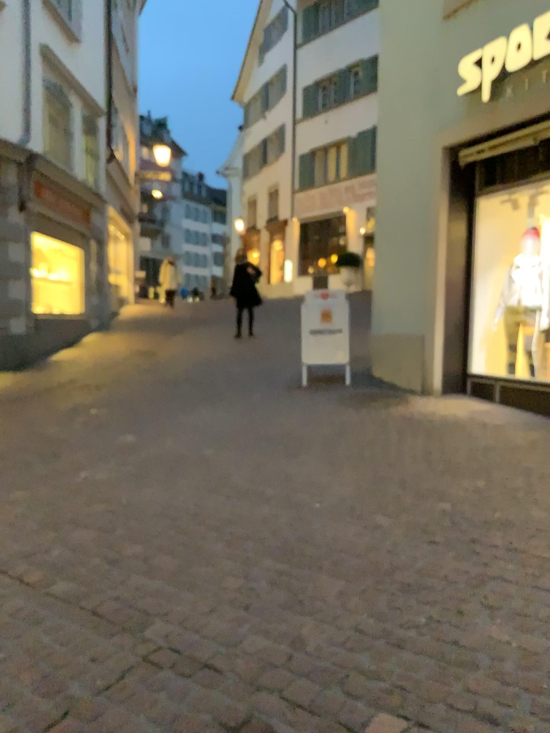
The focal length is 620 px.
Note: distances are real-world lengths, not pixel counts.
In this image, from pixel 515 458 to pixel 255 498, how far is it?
1.75 m

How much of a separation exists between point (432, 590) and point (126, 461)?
2594 mm

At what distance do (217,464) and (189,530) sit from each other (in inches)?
42.2

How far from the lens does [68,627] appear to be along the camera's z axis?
2346 millimetres

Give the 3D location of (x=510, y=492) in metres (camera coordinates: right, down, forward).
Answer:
(1.31, 0.74, 3.43)

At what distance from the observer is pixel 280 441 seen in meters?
4.65

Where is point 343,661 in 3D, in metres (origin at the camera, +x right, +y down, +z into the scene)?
(0.23, 0.99, 2.02)

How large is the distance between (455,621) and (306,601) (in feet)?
1.83

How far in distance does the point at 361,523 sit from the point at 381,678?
1204mm

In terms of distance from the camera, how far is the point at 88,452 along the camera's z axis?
4629 millimetres

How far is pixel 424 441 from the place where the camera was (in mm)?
4547

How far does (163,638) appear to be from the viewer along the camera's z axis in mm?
2221

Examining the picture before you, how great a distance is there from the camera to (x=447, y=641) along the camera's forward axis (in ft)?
6.86

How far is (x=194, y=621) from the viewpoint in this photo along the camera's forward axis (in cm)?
232

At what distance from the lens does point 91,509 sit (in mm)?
3553

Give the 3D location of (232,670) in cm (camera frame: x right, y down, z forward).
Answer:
(-14, 102, 202)

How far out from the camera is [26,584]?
8.92ft

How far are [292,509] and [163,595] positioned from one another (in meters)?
1.00
